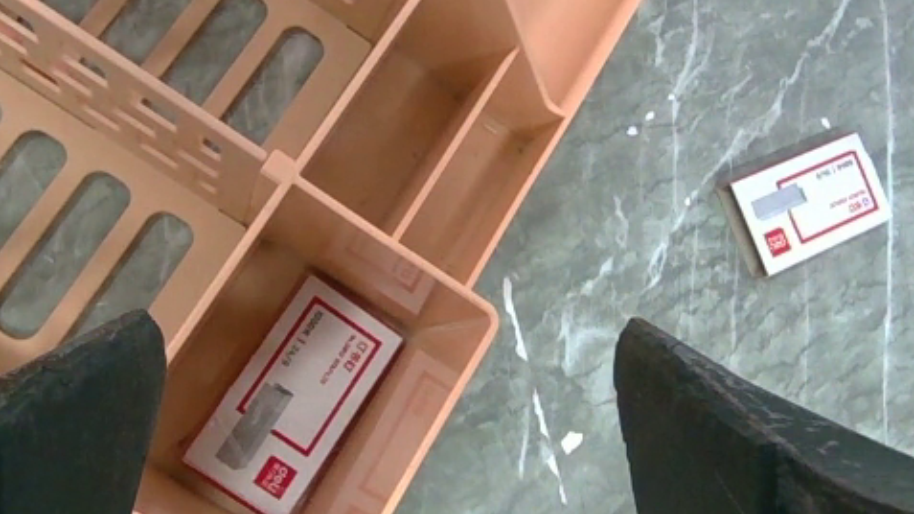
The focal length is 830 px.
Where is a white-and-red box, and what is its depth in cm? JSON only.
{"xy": [261, 449], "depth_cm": 25.3}
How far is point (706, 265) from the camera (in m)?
0.324
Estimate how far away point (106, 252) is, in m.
0.264
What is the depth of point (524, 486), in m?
0.291
